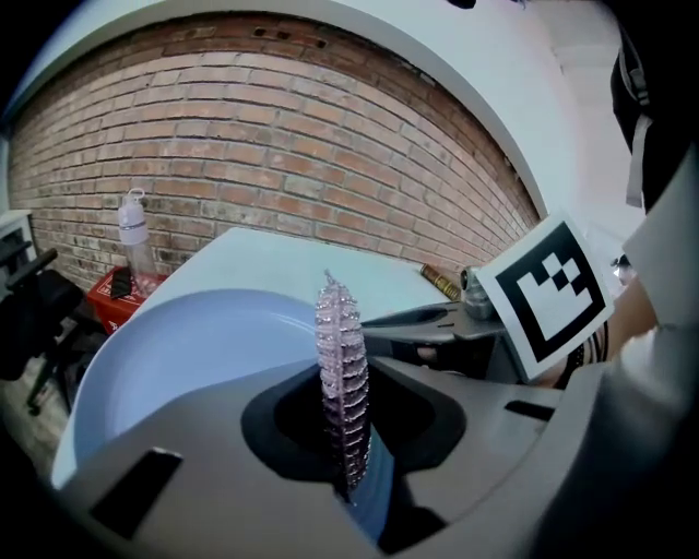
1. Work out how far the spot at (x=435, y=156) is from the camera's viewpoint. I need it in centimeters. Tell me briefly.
The spot at (x=435, y=156) lies at roughly 50.4 cm from the camera.
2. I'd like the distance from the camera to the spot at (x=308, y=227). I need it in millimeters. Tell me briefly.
In camera coordinates, the spot at (x=308, y=227) has a depth of 518 mm.
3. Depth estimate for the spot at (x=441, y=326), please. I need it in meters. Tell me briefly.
The estimated depth of the spot at (x=441, y=326) from the camera is 0.104 m.
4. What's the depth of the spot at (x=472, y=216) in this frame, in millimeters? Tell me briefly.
The spot at (x=472, y=216) appears at a camera distance of 693 mm.
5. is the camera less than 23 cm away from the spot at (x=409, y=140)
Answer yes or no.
No
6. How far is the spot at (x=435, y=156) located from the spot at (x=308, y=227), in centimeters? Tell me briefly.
Measured point to point, the spot at (x=435, y=156) and the spot at (x=308, y=227) are 54.7 cm apart.
